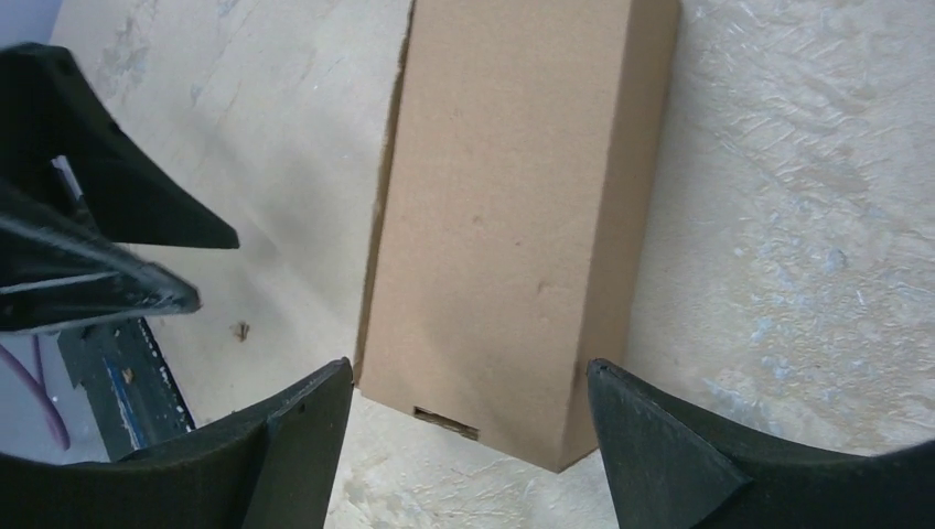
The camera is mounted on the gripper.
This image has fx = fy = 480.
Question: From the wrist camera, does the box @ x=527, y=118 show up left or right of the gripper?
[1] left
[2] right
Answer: [2]

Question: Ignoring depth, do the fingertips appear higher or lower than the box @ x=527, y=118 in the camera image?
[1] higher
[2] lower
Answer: [2]

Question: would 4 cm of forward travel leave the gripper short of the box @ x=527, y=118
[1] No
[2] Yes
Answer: [2]

